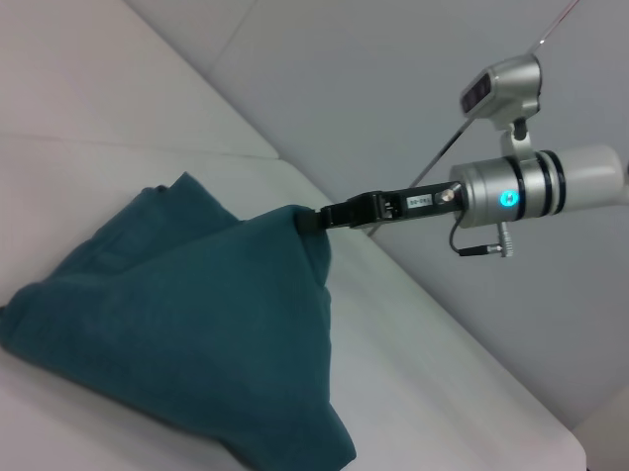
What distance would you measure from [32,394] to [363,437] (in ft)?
0.839

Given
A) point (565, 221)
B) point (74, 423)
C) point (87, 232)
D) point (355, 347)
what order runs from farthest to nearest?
point (565, 221) → point (355, 347) → point (87, 232) → point (74, 423)

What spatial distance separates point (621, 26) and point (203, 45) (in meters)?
0.604

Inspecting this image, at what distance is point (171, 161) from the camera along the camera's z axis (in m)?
0.640

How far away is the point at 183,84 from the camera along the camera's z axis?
2.901 feet

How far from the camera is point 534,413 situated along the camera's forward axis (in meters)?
0.761

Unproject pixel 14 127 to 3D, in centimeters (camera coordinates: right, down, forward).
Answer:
(-24.1, -8.7, 48.8)

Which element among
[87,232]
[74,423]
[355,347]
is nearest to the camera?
[74,423]

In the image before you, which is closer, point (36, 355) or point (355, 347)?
point (36, 355)

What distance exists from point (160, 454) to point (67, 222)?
0.192 m

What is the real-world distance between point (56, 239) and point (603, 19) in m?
0.666

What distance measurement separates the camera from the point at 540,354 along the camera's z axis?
2.650ft

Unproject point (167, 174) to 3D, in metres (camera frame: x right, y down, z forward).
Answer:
(-0.148, -0.062, 0.610)

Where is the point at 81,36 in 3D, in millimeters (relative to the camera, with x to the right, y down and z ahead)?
(-292, -251, 762)

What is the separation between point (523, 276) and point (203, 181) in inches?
17.28

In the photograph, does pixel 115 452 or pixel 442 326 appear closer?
pixel 115 452

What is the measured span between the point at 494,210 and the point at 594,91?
1.159 feet

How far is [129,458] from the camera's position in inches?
12.24

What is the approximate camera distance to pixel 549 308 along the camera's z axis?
79.6cm

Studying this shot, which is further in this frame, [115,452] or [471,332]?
[471,332]

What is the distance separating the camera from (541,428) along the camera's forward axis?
73.2 centimetres

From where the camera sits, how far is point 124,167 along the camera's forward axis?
55.6 cm

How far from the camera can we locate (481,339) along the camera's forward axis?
2.750 ft
